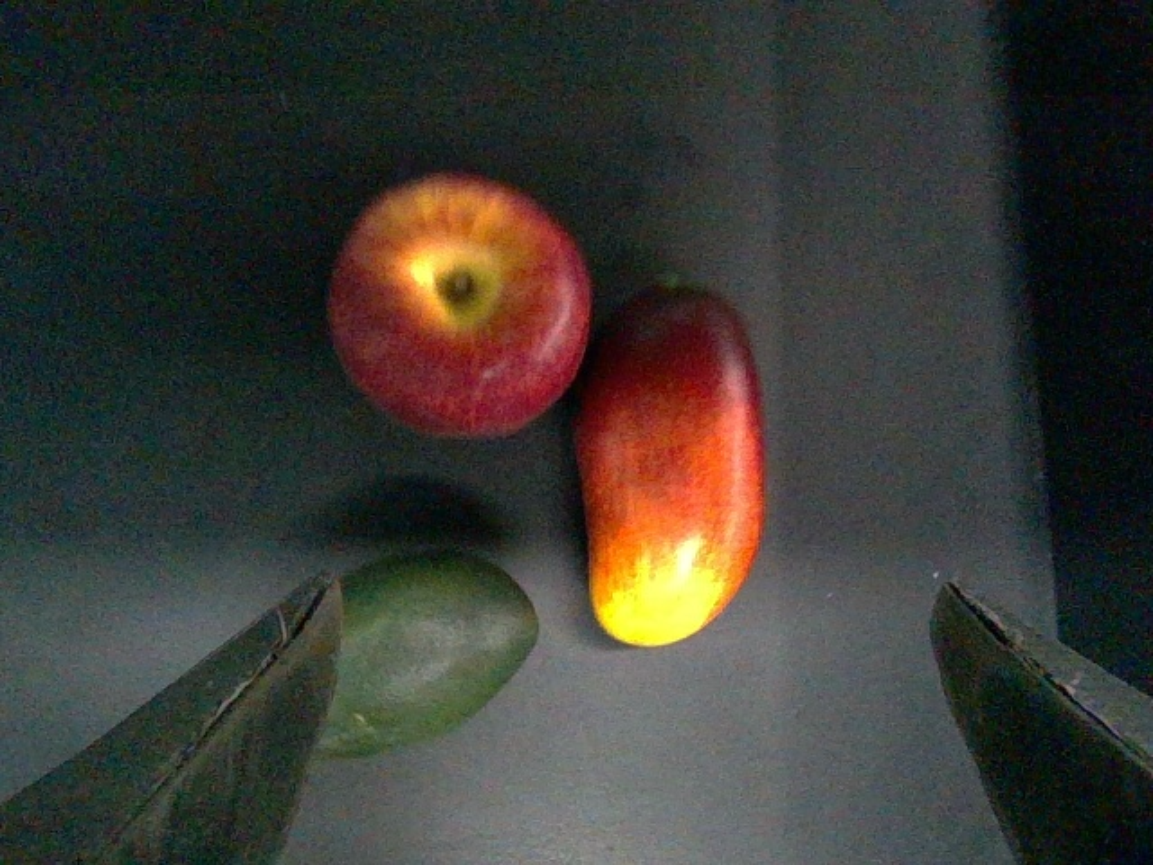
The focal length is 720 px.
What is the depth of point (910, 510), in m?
0.248
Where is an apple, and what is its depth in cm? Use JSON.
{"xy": [458, 292], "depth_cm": 16.6}
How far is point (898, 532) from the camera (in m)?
0.246
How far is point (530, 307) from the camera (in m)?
0.169
